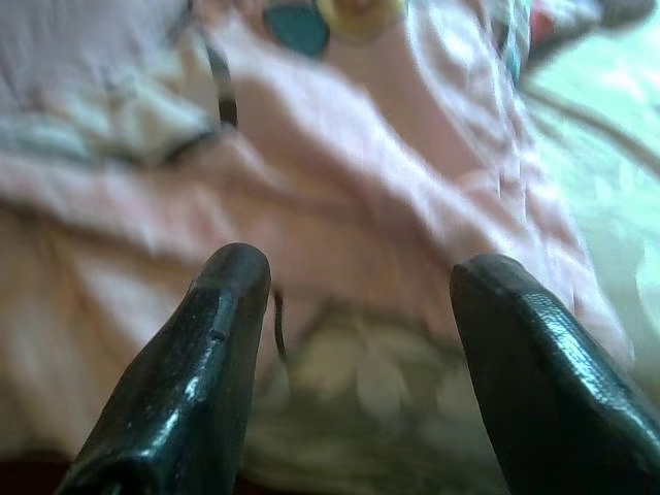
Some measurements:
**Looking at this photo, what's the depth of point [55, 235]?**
7.8in

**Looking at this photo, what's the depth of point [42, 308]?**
7.7in

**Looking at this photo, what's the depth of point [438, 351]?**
9.3in

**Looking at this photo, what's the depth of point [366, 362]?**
9.5in

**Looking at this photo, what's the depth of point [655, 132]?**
13.9in

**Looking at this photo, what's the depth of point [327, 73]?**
10.1in

